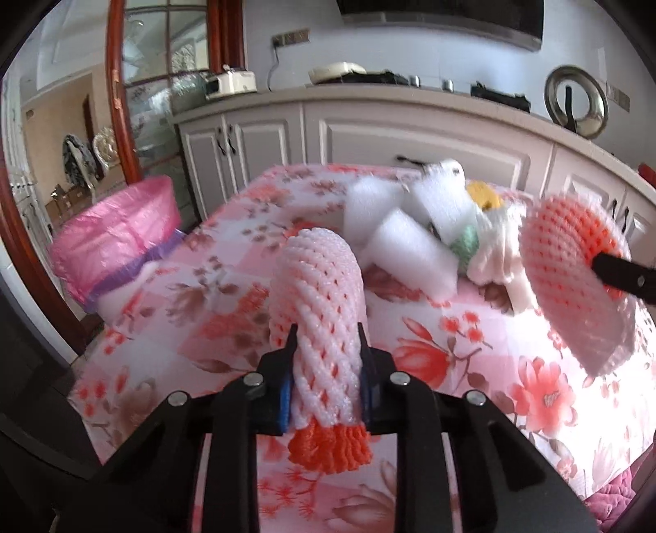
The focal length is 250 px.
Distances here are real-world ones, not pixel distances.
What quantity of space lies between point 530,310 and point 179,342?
0.343m

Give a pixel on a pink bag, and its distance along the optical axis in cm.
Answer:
[115, 233], 22.3 cm

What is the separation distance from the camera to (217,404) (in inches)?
2.42

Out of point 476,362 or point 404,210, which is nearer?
point 476,362

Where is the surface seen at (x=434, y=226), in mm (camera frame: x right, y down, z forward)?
(102, -41, 224)

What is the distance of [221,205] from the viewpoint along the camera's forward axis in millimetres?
1151

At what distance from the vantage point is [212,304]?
22.8cm

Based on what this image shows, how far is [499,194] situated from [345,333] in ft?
1.745

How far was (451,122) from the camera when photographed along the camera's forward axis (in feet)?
1.654

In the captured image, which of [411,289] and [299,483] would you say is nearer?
[299,483]

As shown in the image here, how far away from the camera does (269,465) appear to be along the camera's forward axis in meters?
0.120

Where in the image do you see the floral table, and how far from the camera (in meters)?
[213, 287], 0.247 meters

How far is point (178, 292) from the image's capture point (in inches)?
9.57

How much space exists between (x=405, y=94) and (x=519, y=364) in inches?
24.33

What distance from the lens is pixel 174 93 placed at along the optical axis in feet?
3.185

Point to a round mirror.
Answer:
[576, 103]

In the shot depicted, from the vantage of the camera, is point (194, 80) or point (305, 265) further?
point (194, 80)

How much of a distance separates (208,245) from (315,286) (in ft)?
0.829

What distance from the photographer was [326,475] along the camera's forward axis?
0.377 ft

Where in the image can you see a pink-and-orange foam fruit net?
(319,311)

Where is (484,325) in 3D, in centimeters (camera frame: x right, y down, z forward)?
(14.1, 5.0, 19.3)
